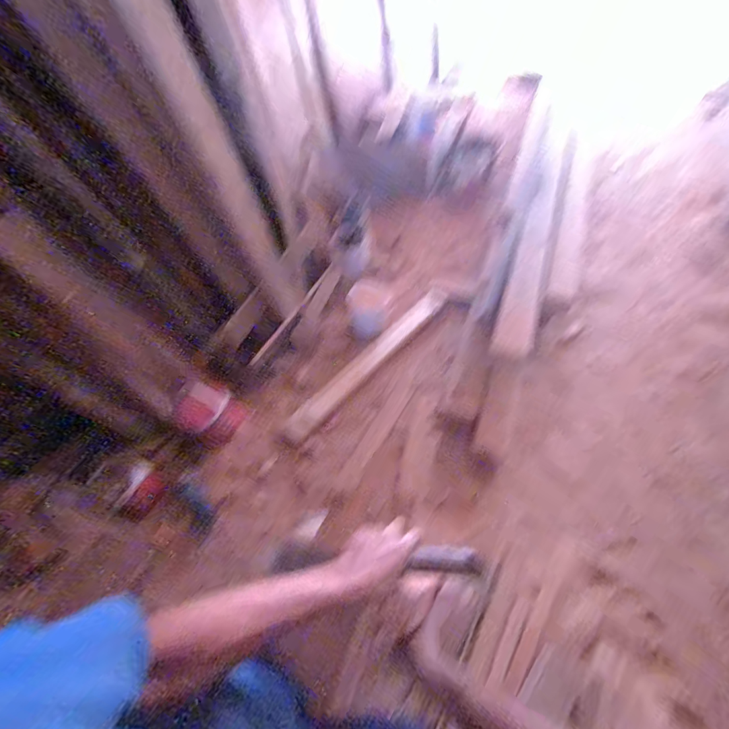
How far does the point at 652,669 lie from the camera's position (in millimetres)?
1154

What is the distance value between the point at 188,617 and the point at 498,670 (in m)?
1.104

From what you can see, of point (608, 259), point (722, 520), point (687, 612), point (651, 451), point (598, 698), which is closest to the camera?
point (598, 698)

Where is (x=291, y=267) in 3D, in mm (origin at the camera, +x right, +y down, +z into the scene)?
(-373, -498, 1966)

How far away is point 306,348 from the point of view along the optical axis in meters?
2.045

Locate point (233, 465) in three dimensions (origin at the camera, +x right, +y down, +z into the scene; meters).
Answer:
(-0.562, 0.432, 1.649)

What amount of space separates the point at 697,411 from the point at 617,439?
0.344 metres

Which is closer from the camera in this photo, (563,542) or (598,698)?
(598,698)

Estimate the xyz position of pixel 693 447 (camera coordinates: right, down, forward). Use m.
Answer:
(1.445, 0.365, 1.691)

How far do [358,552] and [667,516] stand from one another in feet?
5.558

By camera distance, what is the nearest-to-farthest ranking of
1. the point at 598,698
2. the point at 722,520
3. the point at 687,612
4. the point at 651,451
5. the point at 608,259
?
the point at 598,698 → the point at 687,612 → the point at 722,520 → the point at 651,451 → the point at 608,259

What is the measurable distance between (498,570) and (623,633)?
45.8 centimetres

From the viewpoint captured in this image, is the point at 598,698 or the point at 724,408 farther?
the point at 724,408

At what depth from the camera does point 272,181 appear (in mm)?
1859

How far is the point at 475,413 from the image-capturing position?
1579 millimetres

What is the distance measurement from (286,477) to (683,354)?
198.1 centimetres

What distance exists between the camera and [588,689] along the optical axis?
42.61 inches

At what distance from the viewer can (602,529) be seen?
154.1 cm

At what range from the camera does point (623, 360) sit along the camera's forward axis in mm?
1880

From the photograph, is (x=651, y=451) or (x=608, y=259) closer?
(x=651, y=451)

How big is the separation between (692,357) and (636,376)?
29.8 cm

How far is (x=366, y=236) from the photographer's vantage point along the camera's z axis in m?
2.291

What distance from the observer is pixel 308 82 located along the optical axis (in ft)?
6.632
